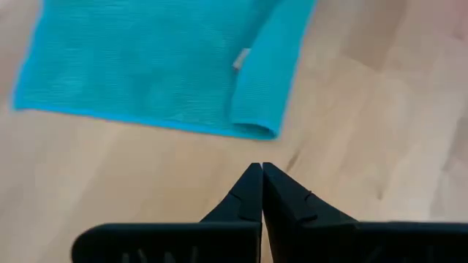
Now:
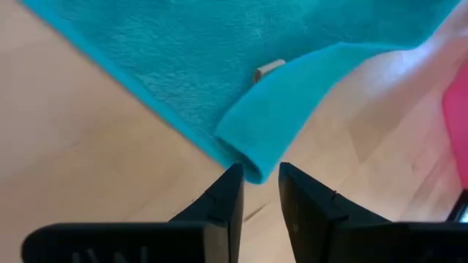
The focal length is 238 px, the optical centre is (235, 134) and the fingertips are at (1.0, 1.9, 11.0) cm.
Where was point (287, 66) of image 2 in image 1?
[254, 50]
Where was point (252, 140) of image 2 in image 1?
[258, 111]
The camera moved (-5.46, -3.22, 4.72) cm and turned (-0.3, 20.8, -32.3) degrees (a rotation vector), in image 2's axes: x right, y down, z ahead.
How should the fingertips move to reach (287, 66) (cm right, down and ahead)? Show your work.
In image 1: (254, 50)
Lens distortion: small
With the camera's turn undone = (254, 50) rotated by (0.3, -20.8, 32.3) degrees = (214, 48)
Disparity in x = 214 − 287 = -73 px
Pixels from centre = 214 − 235 = -21 px
Depth = (focal length × move right − pixels from centre × move ahead) ÷ disparity = (238 × (-5.46) − (-21) × 4.72) ÷ (-73) = (-1299.48 − (-99.12)) ÷ (-73) = -1200.36 ÷ (-73) = 16.4 cm
Right of the camera = (x − centre x) × depth ÷ focal length = (287 − 235) × 16.4 ÷ 238 = 3.6 cm
Down from the camera = (y − centre y) × depth ÷ focal length = (66 − 134) × 16.4 ÷ 238 = -4.7 cm
From the fingertips = (right, down, depth) − fingertips = (3.6, -4.7, 16.4) − (1.0, 1.9, 11.0) = (2.6, -6.6, 5.4) cm
Between the fingers? no
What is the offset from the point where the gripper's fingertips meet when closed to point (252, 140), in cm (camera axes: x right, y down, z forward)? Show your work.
In image 1: (258, 111)
Lens distortion: small
With the camera's turn undone = (258, 111) rotated by (0.3, -20.8, 32.3) degrees = (184, 101)
Disparity in x = 184 − 252 = -68 px
Pixels from centre = 184 − 235 = -51 px
Depth = (focal length × move right − pixels from centre × move ahead) ÷ disparity = (238 × (-5.46) − (-51) × 4.72) ÷ (-68) = (-1299.48 − (-240.72)) ÷ (-68) = -1058.76 ÷ (-68) = 15.6 cm
Right of the camera = (x − centre x) × depth ÷ focal length = (252 − 235) × 15.6 ÷ 238 = 1.1 cm
Down from the camera = (y − centre y) × depth ÷ focal length = (140 − 134) × 15.6 ÷ 238 = 0.4 cm
From the fingertips = (right, down, depth) − fingertips = (1.1, 0.4, 15.6) − (1.0, 1.9, 11.0) = (0.1, -1.5, 4.6) cm
Between the fingers? no
